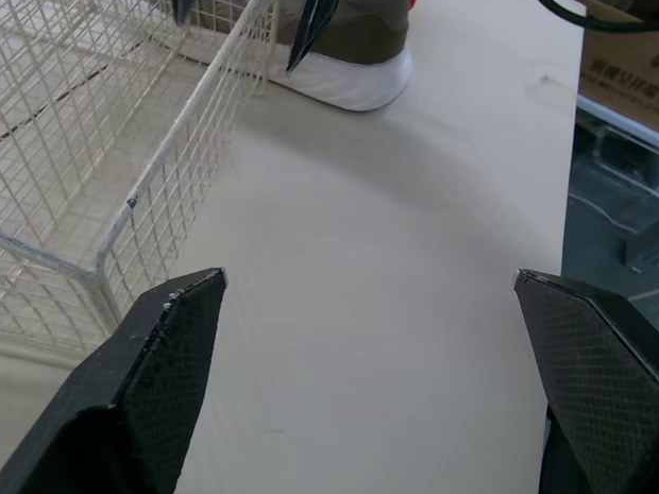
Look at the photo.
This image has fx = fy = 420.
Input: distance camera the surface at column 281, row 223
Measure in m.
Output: It's about 0.276 meters away.
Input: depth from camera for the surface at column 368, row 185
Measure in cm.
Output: It's 30.9 centimeters away.
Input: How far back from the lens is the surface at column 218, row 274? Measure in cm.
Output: It's 9.2 centimeters away.
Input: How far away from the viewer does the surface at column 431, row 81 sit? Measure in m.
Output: Close to 0.401 meters.
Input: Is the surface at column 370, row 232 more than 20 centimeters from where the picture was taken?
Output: Yes.
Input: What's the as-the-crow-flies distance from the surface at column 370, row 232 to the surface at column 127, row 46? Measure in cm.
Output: About 24.3 centimeters apart.
